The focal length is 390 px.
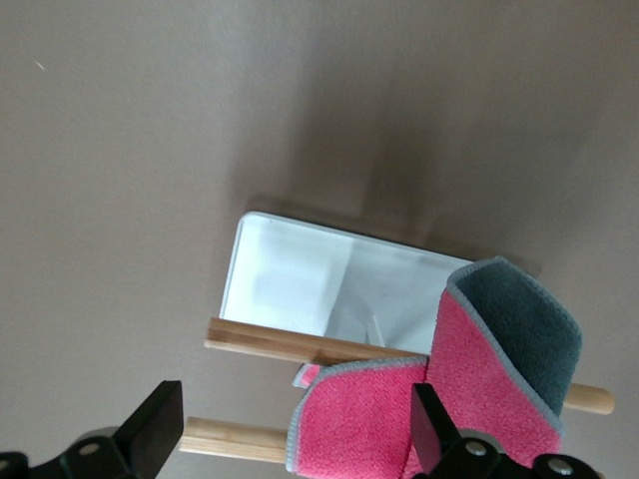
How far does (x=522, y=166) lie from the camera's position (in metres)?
0.271

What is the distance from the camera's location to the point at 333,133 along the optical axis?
25.4 centimetres

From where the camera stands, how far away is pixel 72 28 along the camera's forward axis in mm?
221

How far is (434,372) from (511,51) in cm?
20.0

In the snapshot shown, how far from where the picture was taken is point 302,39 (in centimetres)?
23.0

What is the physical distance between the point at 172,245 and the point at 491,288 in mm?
216

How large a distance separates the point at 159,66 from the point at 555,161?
27.1 cm

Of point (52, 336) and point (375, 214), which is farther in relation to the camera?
point (52, 336)

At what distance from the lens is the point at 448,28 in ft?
0.760

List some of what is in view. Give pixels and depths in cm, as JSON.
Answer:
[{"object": "magenta-red cloth", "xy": [477, 381], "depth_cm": 18.2}, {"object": "small white tray", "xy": [290, 279], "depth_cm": 29.5}]

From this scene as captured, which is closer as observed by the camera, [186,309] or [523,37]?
[523,37]

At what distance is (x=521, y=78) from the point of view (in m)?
0.246

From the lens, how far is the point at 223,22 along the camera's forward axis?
22.4 centimetres

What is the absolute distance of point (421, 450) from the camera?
0.430 feet

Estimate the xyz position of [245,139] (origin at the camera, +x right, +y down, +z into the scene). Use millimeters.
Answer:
(-51, -68, 253)

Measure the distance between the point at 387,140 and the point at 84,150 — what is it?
0.653ft

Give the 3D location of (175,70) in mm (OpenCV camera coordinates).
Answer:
(-89, -105, 233)
